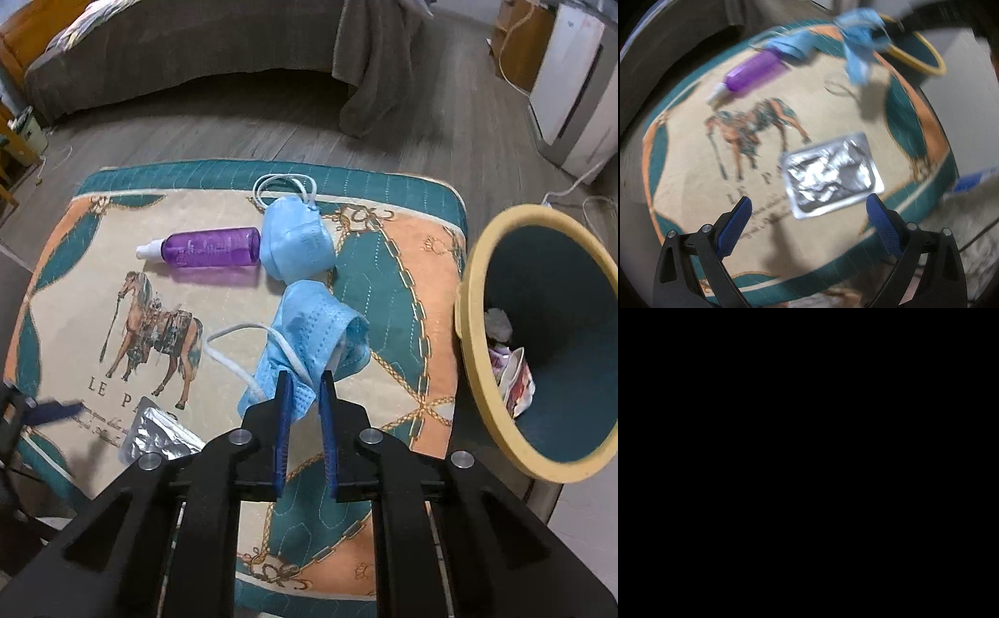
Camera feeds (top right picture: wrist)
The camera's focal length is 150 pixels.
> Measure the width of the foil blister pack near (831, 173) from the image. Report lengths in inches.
About 3.9 in
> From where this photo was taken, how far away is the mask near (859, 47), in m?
About 0.103 m
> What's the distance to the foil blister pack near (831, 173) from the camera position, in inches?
About 5.9 in
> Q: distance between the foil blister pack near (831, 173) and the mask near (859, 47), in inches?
About 5.1 in
